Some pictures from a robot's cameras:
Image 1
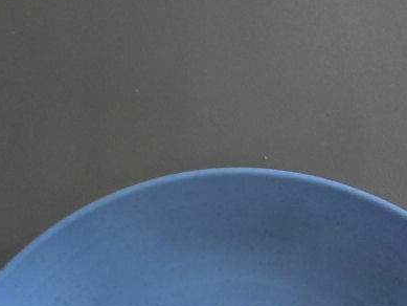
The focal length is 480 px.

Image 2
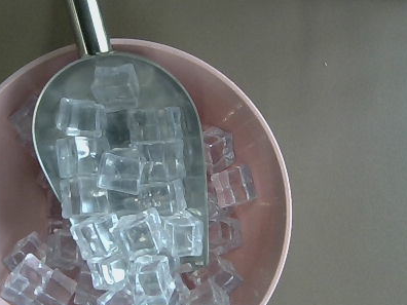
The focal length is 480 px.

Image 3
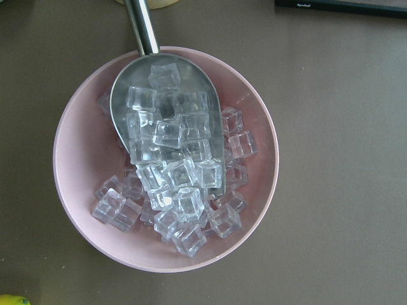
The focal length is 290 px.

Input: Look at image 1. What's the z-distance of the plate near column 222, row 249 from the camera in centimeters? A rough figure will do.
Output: 19 centimeters.
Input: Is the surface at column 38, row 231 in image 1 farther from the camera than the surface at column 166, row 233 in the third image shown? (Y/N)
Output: N.
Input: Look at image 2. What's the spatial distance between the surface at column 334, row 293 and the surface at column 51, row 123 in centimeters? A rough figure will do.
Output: 25 centimeters.
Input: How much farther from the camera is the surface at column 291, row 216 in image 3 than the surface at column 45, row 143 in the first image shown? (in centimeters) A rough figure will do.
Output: 14 centimeters.
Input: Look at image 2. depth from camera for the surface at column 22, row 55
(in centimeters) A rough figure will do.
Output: 36 centimeters.
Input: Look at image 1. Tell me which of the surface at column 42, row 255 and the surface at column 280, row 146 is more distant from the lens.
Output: The surface at column 280, row 146.
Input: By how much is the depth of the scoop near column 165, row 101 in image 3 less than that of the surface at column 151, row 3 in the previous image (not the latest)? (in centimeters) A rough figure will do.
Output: 10 centimeters.
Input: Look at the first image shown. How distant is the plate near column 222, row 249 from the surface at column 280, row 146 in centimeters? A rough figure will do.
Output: 5 centimeters.
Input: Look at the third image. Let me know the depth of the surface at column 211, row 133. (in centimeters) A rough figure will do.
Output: 27 centimeters.
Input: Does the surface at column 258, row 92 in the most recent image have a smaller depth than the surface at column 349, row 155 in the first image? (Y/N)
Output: N.
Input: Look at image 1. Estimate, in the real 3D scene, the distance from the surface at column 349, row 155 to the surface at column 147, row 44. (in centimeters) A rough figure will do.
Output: 10 centimeters.
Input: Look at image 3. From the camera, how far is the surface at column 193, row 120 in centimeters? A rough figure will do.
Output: 27 centimeters.
